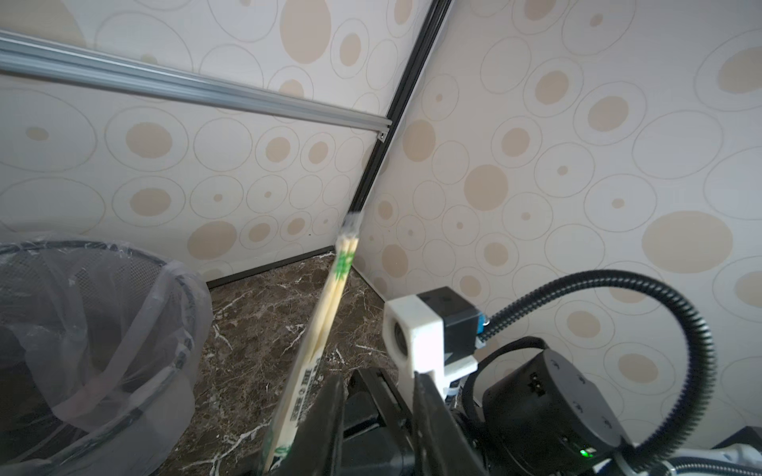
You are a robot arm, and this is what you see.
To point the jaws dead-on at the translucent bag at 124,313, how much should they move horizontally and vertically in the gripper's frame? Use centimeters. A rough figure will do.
left by 34; down by 16
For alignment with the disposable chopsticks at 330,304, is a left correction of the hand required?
Yep
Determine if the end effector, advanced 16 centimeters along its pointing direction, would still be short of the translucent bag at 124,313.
Yep
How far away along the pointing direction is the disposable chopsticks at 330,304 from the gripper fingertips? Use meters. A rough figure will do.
0.03
